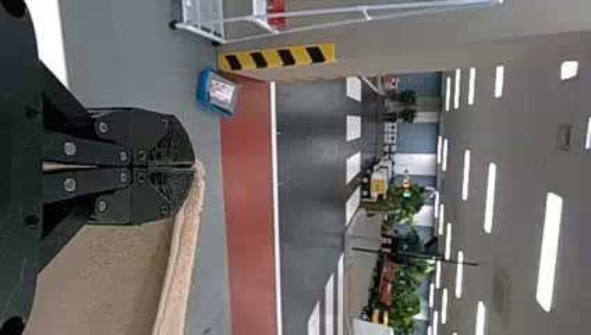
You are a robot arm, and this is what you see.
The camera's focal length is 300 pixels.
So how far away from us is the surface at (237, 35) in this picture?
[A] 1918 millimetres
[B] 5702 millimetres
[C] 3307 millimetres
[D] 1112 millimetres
A
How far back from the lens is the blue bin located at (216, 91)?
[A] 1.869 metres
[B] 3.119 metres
A
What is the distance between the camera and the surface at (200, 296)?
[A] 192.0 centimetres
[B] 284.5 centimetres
A
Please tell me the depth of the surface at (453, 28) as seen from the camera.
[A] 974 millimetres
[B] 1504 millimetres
B
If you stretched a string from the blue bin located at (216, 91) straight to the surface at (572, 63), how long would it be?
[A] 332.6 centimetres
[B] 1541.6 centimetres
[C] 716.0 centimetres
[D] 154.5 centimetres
A
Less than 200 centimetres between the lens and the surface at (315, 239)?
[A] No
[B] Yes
A
